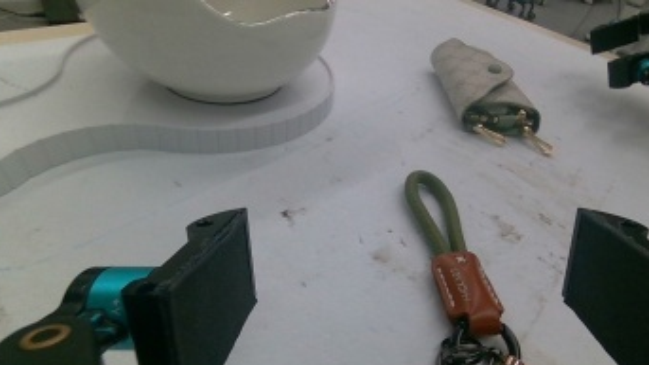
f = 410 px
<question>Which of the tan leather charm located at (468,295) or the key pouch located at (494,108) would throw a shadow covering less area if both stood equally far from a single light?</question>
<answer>the tan leather charm</answer>
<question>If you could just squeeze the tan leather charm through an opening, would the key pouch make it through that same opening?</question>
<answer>no</answer>
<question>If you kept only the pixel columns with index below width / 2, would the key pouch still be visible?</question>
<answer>no</answer>
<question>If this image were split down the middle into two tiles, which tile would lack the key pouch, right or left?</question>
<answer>left</answer>
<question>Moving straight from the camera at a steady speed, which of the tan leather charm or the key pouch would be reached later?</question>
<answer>the key pouch</answer>
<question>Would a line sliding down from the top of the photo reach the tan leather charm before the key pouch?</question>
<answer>no</answer>
